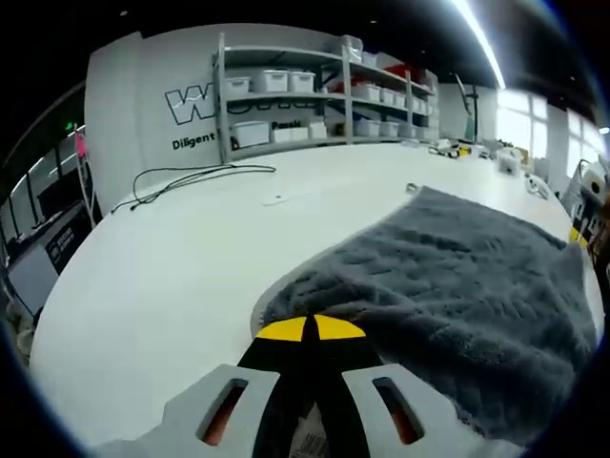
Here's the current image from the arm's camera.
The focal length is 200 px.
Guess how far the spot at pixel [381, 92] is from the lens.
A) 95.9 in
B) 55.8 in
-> A
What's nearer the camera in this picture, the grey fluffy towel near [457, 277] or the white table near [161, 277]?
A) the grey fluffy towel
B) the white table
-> A
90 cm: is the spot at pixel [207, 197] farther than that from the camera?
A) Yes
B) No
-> B
